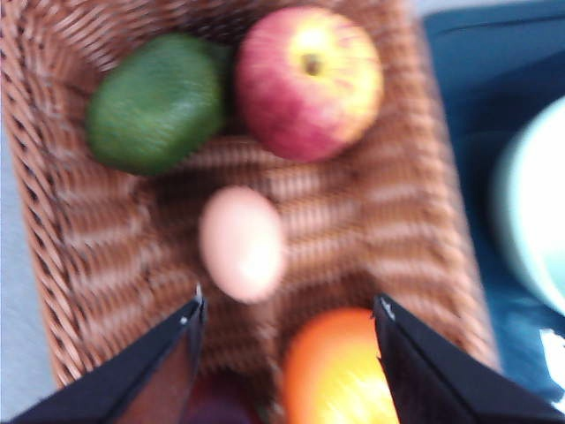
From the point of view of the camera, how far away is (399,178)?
0.22 meters

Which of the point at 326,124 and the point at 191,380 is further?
the point at 326,124

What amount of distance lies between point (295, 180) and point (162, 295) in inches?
4.01

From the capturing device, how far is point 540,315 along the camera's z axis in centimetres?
26.8

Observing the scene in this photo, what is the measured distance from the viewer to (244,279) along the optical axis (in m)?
0.20

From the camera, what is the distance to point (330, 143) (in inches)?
7.53

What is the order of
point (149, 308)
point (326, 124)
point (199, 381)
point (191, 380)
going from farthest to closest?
point (149, 308) → point (199, 381) → point (326, 124) → point (191, 380)

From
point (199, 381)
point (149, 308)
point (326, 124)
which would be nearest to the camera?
point (326, 124)

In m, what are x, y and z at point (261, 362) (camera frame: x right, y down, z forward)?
(-0.019, 0.088, 0.233)

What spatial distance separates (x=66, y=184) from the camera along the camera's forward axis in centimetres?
18.7

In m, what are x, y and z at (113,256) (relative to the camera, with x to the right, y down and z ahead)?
(-0.093, 0.023, 0.207)

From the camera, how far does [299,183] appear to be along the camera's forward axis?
0.799ft

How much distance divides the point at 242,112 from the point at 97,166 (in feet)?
0.26

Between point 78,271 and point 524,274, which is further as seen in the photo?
point 524,274

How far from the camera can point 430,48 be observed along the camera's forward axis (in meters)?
0.27

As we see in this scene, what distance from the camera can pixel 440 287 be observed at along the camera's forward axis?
0.21 metres

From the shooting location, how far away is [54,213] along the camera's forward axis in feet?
0.58

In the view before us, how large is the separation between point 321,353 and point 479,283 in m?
0.13

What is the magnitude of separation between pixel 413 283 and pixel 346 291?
0.138ft

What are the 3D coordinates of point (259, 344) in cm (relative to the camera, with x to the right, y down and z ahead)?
(-2.0, 7.8, 23.4)

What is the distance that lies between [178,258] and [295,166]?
88 mm

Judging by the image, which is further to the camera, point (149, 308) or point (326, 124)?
point (149, 308)

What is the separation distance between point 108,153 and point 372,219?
0.15m
